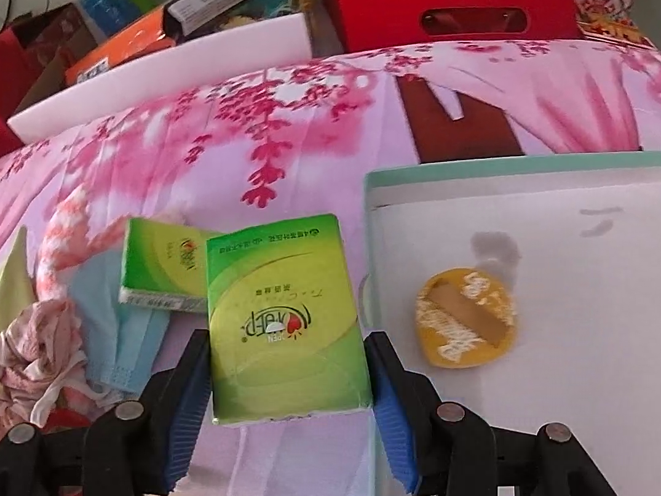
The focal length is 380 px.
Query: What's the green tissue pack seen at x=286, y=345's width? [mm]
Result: 44 millimetres
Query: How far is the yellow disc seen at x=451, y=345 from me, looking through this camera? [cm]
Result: 15.5 centimetres
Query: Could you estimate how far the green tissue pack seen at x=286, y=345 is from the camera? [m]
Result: 0.105 metres
